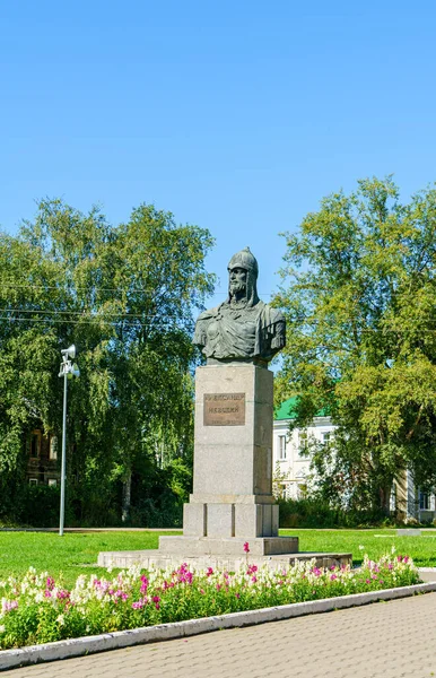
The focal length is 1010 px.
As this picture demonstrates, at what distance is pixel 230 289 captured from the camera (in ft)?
57.2

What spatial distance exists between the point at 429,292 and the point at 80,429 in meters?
16.6

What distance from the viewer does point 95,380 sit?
4022 centimetres

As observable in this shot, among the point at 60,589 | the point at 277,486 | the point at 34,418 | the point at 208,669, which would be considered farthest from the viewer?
the point at 277,486

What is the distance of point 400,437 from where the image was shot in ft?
151

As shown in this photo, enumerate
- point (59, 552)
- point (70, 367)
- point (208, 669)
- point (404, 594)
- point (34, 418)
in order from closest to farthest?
point (208, 669)
point (404, 594)
point (59, 552)
point (70, 367)
point (34, 418)

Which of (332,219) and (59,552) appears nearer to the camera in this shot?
(59,552)

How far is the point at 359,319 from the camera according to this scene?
46.8 m

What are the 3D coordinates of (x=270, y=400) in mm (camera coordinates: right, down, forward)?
(871, 1021, 16703)

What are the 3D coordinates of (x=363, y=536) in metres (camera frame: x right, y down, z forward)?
(4.68, 6.36, 32.50)

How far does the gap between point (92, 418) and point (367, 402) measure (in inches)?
475

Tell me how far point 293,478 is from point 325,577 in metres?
65.4

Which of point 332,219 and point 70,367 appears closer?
point 70,367

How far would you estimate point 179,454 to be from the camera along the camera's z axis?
50.0 m

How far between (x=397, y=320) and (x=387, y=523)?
31.7ft

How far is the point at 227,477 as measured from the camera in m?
16.2

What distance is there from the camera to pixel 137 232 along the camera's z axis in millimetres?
44594

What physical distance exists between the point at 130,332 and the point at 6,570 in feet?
96.1

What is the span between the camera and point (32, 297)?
4078cm

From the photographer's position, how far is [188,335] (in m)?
45.0

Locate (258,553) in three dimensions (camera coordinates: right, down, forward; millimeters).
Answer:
(600, 3202, 15062)

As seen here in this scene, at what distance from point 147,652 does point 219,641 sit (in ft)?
3.10

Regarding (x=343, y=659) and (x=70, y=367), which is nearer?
(x=343, y=659)
